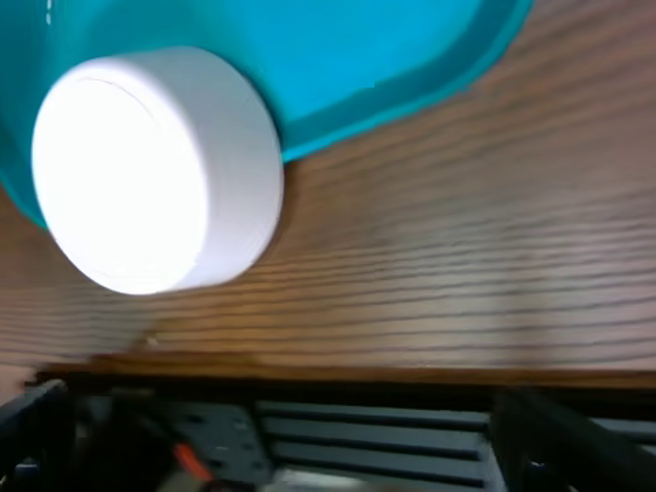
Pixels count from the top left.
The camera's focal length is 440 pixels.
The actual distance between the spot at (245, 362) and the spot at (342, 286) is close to 9.5 cm.
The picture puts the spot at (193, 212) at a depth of 16.4 cm.
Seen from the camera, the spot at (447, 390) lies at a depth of 23.9 cm.
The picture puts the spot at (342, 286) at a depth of 23.6 cm.
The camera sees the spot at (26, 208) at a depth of 25.8 cm.
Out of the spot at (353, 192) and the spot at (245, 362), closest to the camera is the spot at (353, 192).
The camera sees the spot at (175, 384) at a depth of 30.7 cm.
